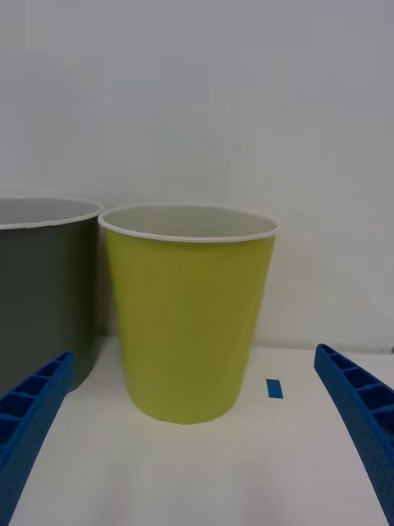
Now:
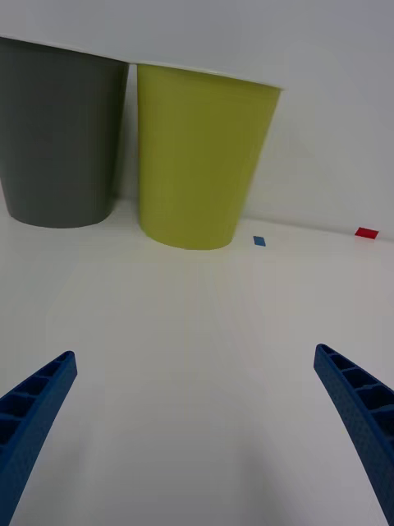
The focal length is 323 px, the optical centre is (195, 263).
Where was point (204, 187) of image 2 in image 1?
[195, 356]
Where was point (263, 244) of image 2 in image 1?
[279, 394]
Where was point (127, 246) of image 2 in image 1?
[106, 429]
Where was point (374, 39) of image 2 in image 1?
[377, 151]
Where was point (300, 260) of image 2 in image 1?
[329, 418]
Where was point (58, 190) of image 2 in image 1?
[20, 367]
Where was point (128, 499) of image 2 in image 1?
out of view
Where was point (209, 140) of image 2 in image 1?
[194, 306]
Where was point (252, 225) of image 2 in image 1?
[264, 357]
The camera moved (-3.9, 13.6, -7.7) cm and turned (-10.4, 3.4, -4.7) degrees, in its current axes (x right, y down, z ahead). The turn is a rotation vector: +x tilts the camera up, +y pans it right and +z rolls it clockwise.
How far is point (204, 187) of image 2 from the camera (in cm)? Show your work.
In image 1: (195, 356)
Lens distortion: small
With the camera's turn undone = (195, 356) rotated by (10.4, -3.4, 4.7) degrees = (171, 294)
Parallax in y = 294 − 187 = 107 px
Pixels from centre = 294 − 263 = 31 px
Depth = (focal length × move down − pixels from centre × move ahead) ÷ parallax = (323 × 13.6 − 31 × (-7.7)) ÷ 107 = (4392.8 − (-238.7)) ÷ 107 = 4631.5 ÷ 107 = 43.3 cm
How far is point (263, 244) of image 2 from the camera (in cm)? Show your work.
In image 1: (279, 394)
Lens distortion: small
With the camera's turn undone = (279, 394) rotated by (10.4, -3.4, 4.7) degrees = (247, 334)
Parallax in y = 334 − 244 = 90 px
Pixels from centre = 334 − 263 = 71 px
Depth = (focal length × move down − pixels from centre × move ahead) ÷ parallax = (323 × 13.6 − 71 × (-7.7)) ÷ 90 = (4392.8 − (-546.7)) ÷ 90 = 4939.5 ÷ 90 = 54.9 cm
